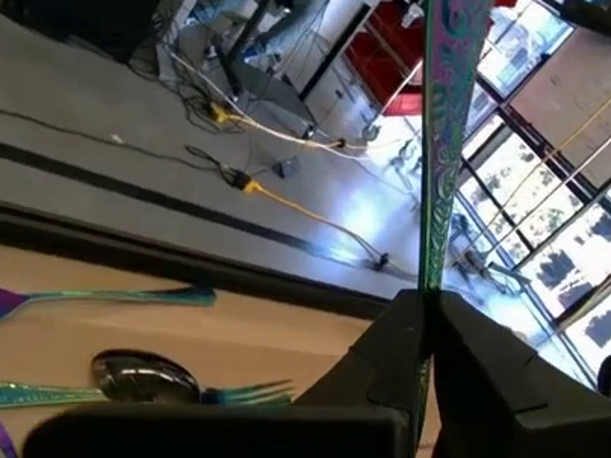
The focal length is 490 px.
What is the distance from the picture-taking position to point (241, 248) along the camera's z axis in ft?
5.997

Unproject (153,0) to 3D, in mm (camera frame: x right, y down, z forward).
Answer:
(-621, -946, 2124)

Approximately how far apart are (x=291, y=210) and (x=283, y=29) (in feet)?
4.120

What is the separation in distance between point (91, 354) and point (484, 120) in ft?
12.240

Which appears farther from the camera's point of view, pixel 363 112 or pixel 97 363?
pixel 363 112

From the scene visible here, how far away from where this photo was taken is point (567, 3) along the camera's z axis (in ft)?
10.329

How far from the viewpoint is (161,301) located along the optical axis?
379 millimetres

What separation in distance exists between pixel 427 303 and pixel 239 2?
2.902 metres

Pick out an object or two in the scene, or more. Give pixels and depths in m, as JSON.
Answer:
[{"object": "iridescent handle", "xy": [445, 123], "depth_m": 0.095}]

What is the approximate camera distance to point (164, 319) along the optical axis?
0.368 meters

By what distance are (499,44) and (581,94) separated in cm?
75.9

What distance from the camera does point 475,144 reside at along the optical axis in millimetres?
3632

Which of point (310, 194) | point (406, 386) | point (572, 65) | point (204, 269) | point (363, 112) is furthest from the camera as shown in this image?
point (363, 112)

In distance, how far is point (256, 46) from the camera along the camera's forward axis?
288.7 cm

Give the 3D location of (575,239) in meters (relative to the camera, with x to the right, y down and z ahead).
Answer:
(1.821, 0.071, 3.092)

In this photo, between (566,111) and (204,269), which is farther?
(566,111)

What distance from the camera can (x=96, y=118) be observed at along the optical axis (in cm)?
186.2

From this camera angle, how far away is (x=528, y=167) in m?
3.311
